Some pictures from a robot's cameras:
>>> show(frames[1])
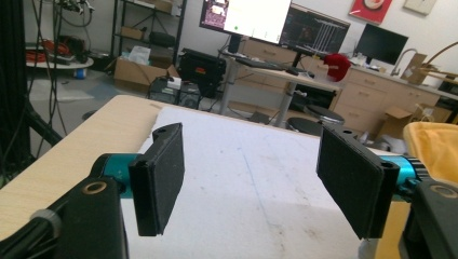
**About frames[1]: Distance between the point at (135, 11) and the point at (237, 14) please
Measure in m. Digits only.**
1.81

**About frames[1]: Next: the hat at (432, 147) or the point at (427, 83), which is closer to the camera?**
hat at (432, 147)

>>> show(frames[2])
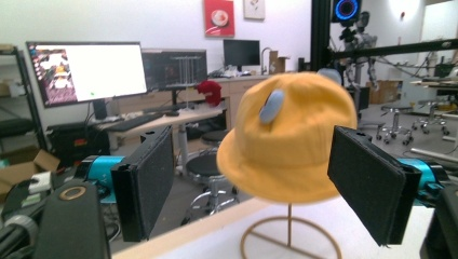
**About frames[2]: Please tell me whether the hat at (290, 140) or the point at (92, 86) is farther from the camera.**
point at (92, 86)

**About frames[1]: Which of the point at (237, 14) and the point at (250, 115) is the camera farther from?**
point at (250, 115)

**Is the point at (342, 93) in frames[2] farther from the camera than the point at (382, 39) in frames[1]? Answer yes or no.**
No.

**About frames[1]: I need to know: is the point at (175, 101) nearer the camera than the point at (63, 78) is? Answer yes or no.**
Yes.

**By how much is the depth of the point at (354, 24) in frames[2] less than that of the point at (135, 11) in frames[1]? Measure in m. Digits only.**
1.67

